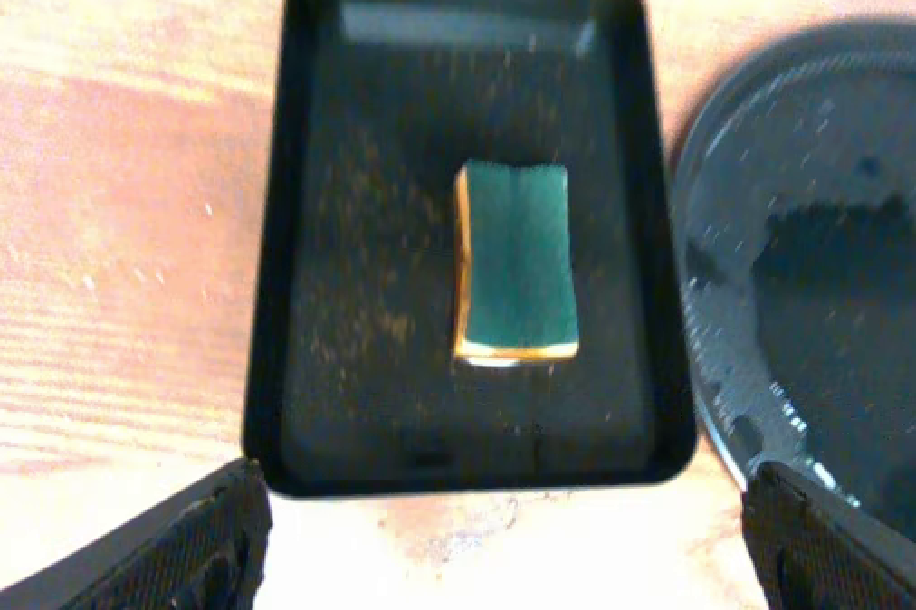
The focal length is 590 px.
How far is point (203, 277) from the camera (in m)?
0.28
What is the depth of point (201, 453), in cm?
25.8
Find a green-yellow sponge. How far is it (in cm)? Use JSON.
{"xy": [516, 261], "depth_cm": 27.1}
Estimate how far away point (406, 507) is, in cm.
26.1
